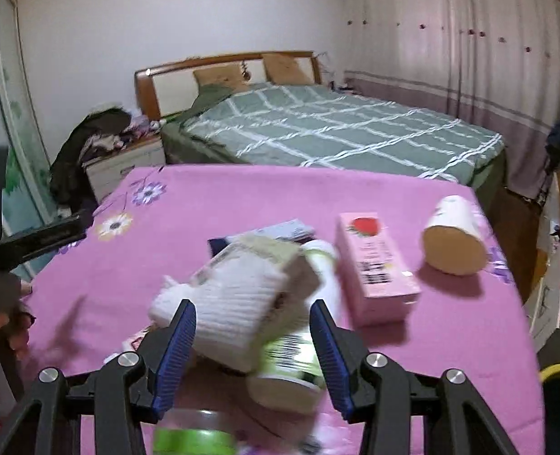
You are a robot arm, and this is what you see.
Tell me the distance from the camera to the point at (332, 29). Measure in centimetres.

262.5

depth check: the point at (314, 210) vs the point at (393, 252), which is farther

point at (314, 210)

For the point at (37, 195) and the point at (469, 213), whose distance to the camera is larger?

point at (37, 195)

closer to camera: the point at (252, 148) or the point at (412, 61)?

point at (252, 148)

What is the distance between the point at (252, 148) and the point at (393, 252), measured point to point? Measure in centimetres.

99.9

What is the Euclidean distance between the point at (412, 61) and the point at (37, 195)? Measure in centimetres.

341.5

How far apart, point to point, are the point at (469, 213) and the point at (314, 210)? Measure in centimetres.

20.1

